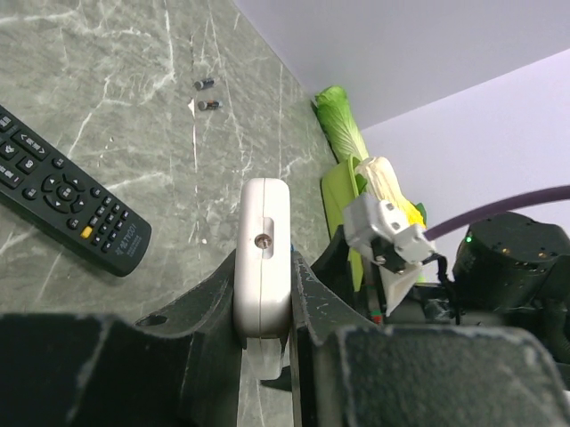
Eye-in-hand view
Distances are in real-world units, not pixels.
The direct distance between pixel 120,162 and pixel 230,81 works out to 26.9 cm.
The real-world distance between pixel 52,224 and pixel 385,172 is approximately 55.8 cm.
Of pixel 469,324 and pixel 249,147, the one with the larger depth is pixel 249,147.
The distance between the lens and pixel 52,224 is 20.6 cm.
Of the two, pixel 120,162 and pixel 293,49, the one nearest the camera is pixel 120,162.
